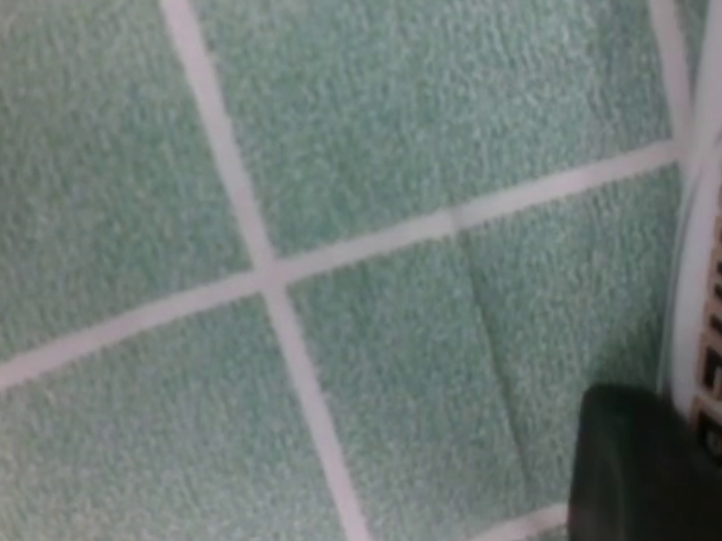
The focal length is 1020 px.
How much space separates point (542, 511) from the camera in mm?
122

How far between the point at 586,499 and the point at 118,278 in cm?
5.7

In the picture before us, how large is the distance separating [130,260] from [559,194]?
1.85 inches

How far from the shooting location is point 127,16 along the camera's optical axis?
0.335 ft

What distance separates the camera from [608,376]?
0.387 feet

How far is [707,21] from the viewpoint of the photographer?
3.97 inches

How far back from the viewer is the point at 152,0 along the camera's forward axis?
0.335ft

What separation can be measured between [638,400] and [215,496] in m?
0.05

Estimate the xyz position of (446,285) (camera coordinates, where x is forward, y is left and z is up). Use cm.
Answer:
(11.4, -0.9, -0.2)

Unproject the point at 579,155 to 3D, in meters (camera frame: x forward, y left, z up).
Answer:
(0.111, -0.023, 0.012)

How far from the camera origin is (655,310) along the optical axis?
4.57 inches

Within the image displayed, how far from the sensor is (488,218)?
112 mm

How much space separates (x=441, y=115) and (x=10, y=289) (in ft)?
0.16

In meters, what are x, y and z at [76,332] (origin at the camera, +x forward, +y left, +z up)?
(0.111, 0.031, -0.007)

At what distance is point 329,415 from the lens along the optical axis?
0.382 feet

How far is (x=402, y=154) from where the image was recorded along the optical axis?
10.9 centimetres

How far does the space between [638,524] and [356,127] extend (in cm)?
4.9

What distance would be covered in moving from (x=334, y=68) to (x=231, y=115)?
0.01 meters
